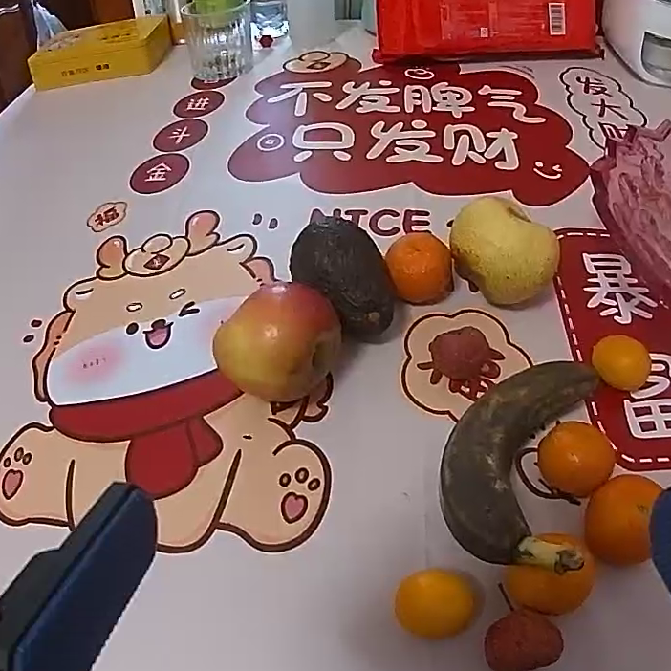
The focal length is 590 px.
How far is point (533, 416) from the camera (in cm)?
30.0
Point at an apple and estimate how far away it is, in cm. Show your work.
Position in the image: (276, 340)
Endpoints: (249, 395), (307, 287)
Apparent size = sqrt((307 - 249)**2 + (395 - 287)**2) = 123 px
True size ~ 6.4 cm
Depth = focal length * true size / apparent size = 590 * 6.4 / 123 = 30.7 cm
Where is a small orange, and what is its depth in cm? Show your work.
Position in the image: (420, 269)
Endpoints: (409, 233), (432, 303)
Apparent size = sqrt((432 - 409)**2 + (303 - 233)**2) = 74 px
True size ~ 4.7 cm
Depth = focal length * true size / apparent size = 590 * 4.7 / 74 = 37.5 cm
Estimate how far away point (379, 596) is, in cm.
25.7
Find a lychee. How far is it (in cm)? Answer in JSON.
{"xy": [525, 641], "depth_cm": 21.8}
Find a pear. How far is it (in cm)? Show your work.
Position in the image: (503, 249)
Endpoints: (459, 210), (547, 290)
Apparent size = sqrt((547 - 459)**2 + (290 - 210)**2) = 119 px
True size ~ 7.3 cm
Depth = focal length * true size / apparent size = 590 * 7.3 / 119 = 36.2 cm
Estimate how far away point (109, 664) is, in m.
0.223
